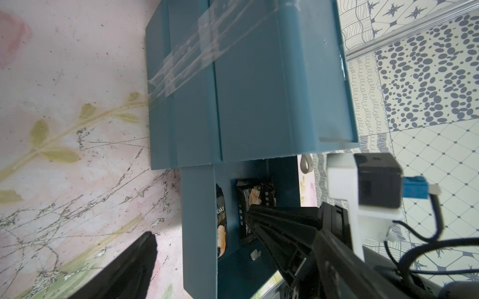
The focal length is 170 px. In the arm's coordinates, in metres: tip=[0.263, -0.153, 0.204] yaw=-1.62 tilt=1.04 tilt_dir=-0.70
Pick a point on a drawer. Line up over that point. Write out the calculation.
Drawer: pixel (232, 276)
Where the gripper would land: (134, 217)
Offset right in the picture ~ 0.111 m
Offset up in the picture ~ -0.074 m
Picture right, in the arm's axes = (cos(yaw), sin(yaw)) = (cos(-1.62), sin(-1.62)) = (-0.049, -0.999)
Picture up, in the arm's axes = (-sin(yaw), cos(yaw)) = (0.999, -0.049)
Move = offset right * picture right + offset up * picture up = 0.111 * (-0.049, -0.999) + (-0.074) * (0.999, -0.049) = (-0.079, -0.107) m
Target = tip + move = (0.263, -0.153) + (-0.079, -0.107) = (0.184, -0.260) m
Distance to move = sqrt((-0.079)**2 + (-0.107)**2) = 0.133 m
Lined up to begin with (within 0.02 m)? 0.133 >= 0.02, so no
